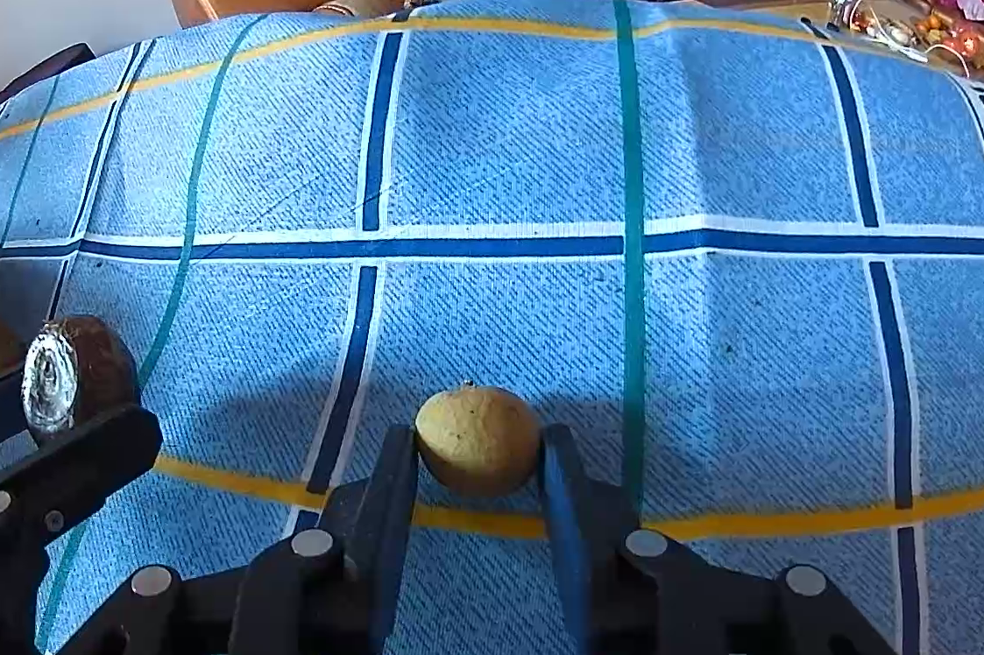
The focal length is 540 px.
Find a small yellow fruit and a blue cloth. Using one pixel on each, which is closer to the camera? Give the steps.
Small yellow fruit: pixel (478, 440), depth ≈ 10.8 cm
Blue cloth: pixel (555, 153), depth ≈ 15.3 cm
Compare the depths: 10.8 < 15.3
Closer to the camera: small yellow fruit
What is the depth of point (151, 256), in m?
0.182
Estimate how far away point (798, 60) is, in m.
0.144
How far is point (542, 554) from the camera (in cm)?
11.2
